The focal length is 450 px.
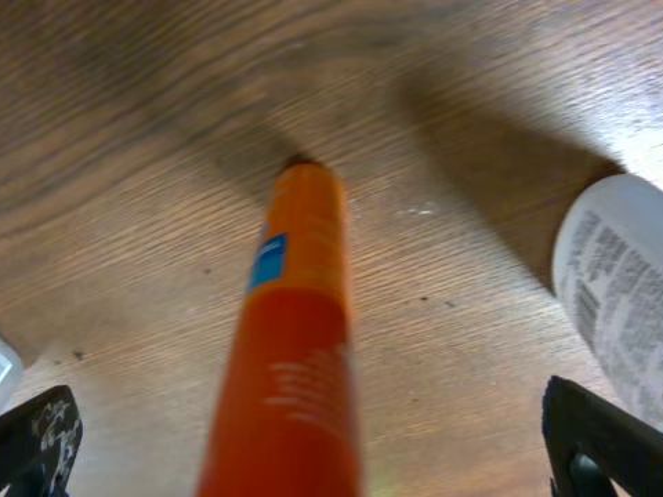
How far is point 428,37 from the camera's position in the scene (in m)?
0.139

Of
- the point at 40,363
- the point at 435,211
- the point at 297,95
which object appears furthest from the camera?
the point at 40,363

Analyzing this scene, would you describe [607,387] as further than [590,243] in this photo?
Yes

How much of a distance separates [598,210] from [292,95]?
0.107 metres

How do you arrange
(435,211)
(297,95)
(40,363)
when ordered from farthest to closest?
(40,363) → (435,211) → (297,95)

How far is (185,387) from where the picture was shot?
8.72 inches

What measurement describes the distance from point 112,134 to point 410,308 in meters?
0.136

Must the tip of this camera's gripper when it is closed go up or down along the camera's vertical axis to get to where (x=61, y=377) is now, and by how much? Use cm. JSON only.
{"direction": "down", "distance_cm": 3.2}

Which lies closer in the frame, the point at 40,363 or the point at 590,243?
the point at 590,243

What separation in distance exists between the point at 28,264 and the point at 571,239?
21.6 cm

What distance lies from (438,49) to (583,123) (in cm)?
5.5

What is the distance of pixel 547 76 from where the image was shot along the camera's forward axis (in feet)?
0.477

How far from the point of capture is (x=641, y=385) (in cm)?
12.8

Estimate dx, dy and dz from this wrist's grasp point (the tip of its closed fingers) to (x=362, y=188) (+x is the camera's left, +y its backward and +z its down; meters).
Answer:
(-0.019, -0.070, -0.056)

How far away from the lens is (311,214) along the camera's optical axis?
0.439 ft

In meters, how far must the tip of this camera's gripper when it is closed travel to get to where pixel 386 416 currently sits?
0.151

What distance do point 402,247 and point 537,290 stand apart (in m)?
0.060

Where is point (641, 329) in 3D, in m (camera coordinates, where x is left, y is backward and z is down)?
(-0.084, -0.128, 0.022)

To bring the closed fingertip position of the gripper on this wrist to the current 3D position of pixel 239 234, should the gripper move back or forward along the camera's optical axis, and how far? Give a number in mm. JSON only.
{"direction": "forward", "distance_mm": 80}

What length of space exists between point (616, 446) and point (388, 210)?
0.362ft

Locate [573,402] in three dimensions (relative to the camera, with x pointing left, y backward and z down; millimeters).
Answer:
(-43, -83, 27)

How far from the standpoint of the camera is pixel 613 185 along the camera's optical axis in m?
0.154

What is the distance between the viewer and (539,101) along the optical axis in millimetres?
149

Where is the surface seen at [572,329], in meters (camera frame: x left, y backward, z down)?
(-0.103, -0.201, 0.035)

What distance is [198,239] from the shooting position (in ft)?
0.576

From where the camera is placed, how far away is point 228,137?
15.4 centimetres
